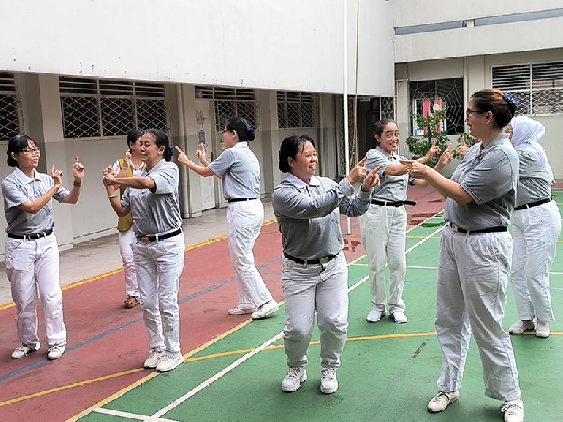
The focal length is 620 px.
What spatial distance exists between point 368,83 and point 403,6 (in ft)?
12.4

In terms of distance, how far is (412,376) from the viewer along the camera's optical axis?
473 centimetres

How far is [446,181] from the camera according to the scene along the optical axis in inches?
148

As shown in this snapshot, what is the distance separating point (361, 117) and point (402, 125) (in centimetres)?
193

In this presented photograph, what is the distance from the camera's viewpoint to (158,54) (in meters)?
9.39

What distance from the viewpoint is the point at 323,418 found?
414cm

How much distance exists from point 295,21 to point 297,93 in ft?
17.9

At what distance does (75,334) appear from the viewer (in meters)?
6.30

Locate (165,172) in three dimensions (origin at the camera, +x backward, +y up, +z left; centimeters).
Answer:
(-501, 31, 93)

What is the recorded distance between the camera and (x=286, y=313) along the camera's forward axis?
436cm

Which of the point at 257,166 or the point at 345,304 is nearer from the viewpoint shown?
the point at 345,304

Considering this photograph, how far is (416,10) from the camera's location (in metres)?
19.5

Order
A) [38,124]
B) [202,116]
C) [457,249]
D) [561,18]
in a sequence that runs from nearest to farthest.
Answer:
[457,249], [38,124], [202,116], [561,18]

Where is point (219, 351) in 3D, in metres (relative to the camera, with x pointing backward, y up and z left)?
(-5.52, -1.24, 0.55)

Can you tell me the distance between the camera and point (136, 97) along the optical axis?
1259cm

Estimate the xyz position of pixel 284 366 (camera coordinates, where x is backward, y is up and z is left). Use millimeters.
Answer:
(-5063, -1267, -21)

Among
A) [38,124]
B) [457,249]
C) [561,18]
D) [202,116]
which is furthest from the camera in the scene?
[561,18]

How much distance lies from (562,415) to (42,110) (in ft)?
28.7

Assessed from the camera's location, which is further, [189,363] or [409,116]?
[409,116]

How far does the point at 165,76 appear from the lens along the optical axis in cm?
955

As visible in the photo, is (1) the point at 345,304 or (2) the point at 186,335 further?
(2) the point at 186,335

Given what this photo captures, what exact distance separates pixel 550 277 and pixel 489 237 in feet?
14.4

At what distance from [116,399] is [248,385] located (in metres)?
0.98
